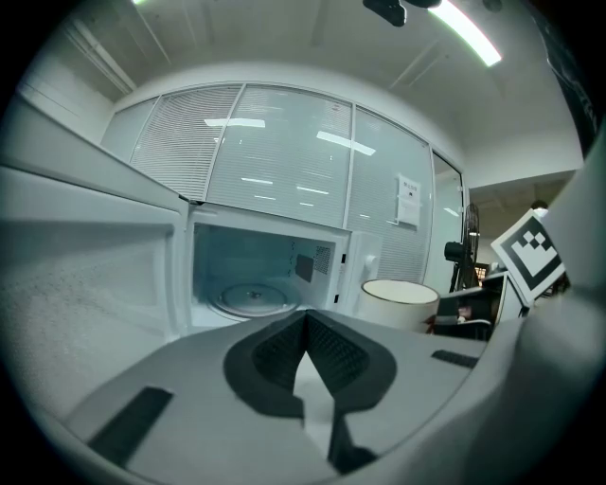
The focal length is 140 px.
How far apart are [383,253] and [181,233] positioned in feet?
4.413

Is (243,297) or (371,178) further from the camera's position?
(371,178)

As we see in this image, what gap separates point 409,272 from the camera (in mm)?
1242

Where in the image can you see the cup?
(399, 302)

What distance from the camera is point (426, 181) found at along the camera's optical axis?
123.6 cm

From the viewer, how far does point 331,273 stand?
32.4 cm

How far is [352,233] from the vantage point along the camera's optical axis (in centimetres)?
33.5

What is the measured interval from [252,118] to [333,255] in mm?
1320

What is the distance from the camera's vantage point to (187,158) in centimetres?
87.7

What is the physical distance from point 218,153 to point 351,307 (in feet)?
4.265

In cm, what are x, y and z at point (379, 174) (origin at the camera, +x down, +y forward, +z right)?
(-59.8, 112.8, 67.4)

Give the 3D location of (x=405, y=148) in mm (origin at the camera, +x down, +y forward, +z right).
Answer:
(-996, 1174, 1086)

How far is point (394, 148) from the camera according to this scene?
114.9 centimetres

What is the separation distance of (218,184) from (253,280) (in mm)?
868

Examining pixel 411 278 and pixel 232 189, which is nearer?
pixel 232 189

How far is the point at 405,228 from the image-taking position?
1203 millimetres

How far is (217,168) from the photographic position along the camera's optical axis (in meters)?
0.924

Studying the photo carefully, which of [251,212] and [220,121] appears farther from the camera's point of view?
[220,121]
